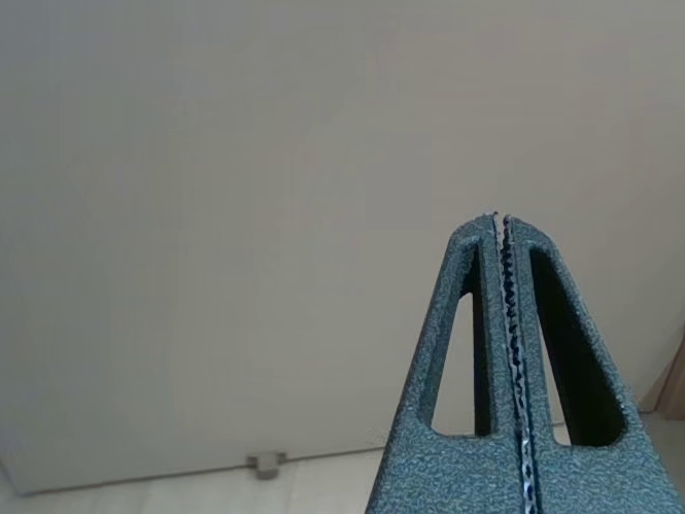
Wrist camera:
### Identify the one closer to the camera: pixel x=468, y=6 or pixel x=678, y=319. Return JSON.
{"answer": "pixel x=468, y=6"}

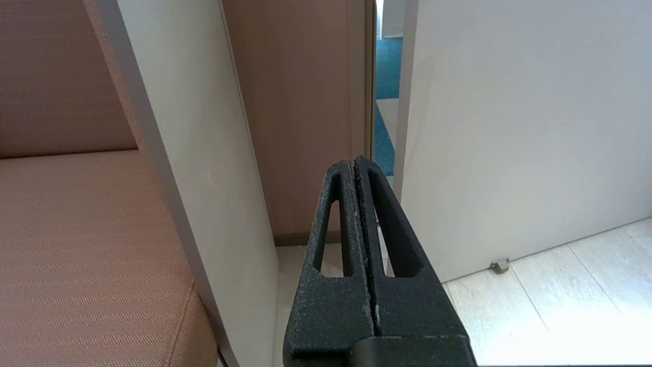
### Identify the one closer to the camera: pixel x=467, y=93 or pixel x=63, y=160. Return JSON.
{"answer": "pixel x=467, y=93"}

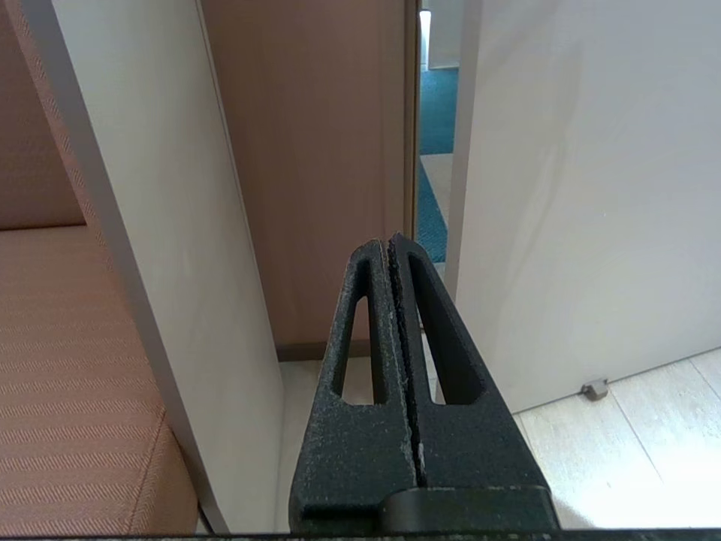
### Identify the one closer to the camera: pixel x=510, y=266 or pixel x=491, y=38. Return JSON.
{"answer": "pixel x=491, y=38"}

